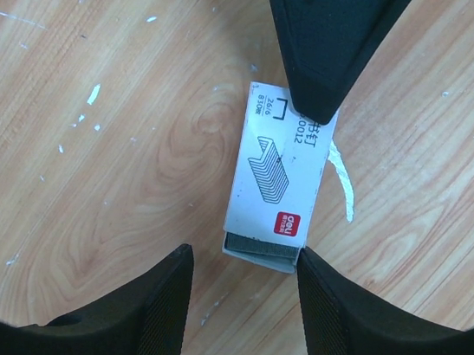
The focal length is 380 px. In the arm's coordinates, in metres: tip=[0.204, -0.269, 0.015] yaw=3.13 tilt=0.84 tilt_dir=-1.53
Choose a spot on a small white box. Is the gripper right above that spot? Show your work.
Small white box: pixel (286, 141)
Where the gripper would land: (244, 253)
Offset right in the image ≈ 0.016 m
Offset up in the image ≈ 0.041 m
Image right, in the arm's axes = (cos(yaw), sin(yaw)) = (cos(3.13), sin(3.13)) = (-1.000, 0.012)
Image up, in the arm's axes = (-sin(yaw), cos(yaw)) = (-0.012, -1.000)
Move = offset right * image right + offset up * image up = 0.016 * (-1.000, 0.012) + 0.041 * (-0.012, -1.000) = (-0.016, -0.041) m
Target = tip + move = (0.204, -0.269) + (-0.016, -0.041) = (0.188, -0.310) m
Length of the move = sqrt((-0.016)^2 + (-0.041)^2) = 0.044 m
Lined up (within 0.02 m)? 0.044 >= 0.02, so no
